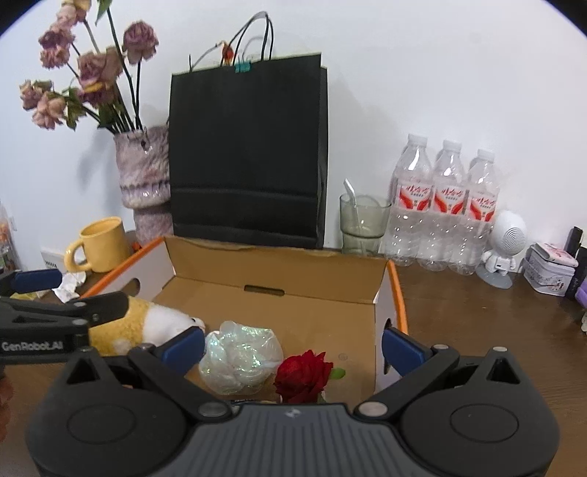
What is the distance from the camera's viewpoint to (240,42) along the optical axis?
1.202ft

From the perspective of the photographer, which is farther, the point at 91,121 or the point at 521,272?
the point at 91,121

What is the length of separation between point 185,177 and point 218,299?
20.6 cm

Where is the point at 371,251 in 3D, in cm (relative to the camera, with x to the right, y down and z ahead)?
(12.7, -2.1, 43.8)

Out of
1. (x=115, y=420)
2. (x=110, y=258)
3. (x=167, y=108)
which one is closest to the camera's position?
(x=115, y=420)

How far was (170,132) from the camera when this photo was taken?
37.2 centimetres

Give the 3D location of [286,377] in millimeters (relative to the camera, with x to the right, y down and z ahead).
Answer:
(-7, 93, 210)

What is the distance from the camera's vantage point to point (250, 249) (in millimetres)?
355

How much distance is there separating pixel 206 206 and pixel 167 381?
1.284 feet

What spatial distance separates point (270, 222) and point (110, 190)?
51.1cm

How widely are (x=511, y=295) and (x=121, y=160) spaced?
2.419ft

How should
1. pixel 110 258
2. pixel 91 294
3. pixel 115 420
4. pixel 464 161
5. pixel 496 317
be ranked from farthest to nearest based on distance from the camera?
pixel 110 258 > pixel 464 161 > pixel 496 317 > pixel 91 294 > pixel 115 420

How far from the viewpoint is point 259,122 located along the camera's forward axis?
340 millimetres

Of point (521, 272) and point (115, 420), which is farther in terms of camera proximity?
point (521, 272)

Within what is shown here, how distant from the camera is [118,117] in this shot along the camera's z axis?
35.6 centimetres

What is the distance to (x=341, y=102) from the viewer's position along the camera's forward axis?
39.6 cm

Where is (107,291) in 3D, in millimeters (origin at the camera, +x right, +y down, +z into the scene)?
(-225, 33, 270)

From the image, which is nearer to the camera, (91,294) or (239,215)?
(91,294)

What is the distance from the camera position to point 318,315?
0.341 meters

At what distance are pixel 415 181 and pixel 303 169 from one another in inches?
7.07

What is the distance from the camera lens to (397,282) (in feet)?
0.913

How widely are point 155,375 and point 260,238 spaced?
14.16 inches

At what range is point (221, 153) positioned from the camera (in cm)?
37.4
